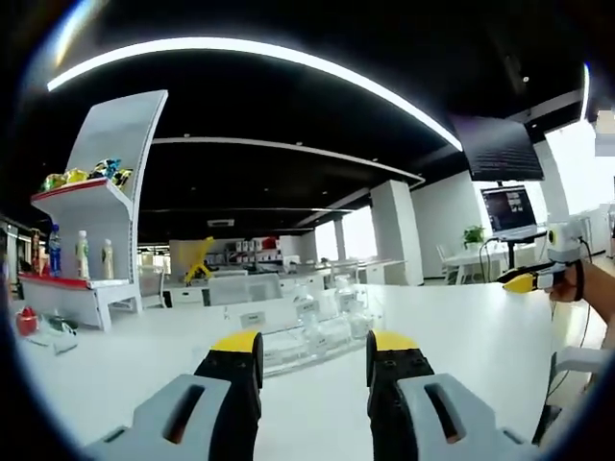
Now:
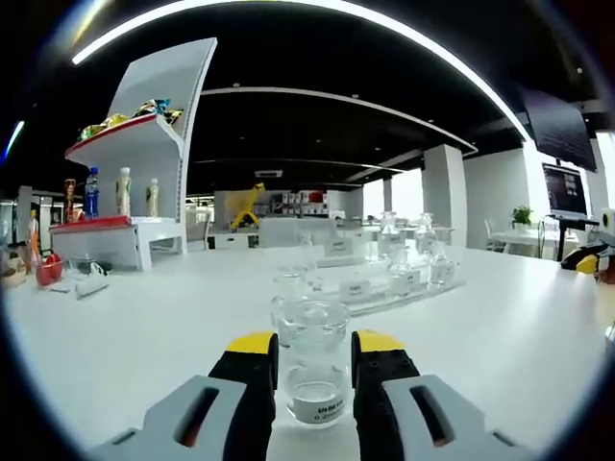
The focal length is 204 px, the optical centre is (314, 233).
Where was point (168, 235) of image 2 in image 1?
[124, 297]
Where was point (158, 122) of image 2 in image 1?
[108, 187]
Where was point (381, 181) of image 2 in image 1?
[331, 223]
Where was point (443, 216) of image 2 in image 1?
[395, 250]
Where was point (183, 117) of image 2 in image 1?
[132, 177]
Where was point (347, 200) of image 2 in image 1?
[300, 244]
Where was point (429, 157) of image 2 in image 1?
[376, 195]
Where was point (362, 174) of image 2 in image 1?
[313, 217]
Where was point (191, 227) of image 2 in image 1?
[147, 280]
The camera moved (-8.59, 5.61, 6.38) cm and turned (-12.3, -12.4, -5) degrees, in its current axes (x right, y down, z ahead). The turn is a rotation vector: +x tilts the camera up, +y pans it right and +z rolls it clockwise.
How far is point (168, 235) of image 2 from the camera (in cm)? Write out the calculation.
In image 1: (124, 297)
Lens distortion: too large to triangulate
Estimated depth: about 66.0 cm
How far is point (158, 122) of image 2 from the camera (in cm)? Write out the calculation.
In image 1: (108, 187)
Lens distortion: too large to triangulate
Estimated depth: about 48.0 cm
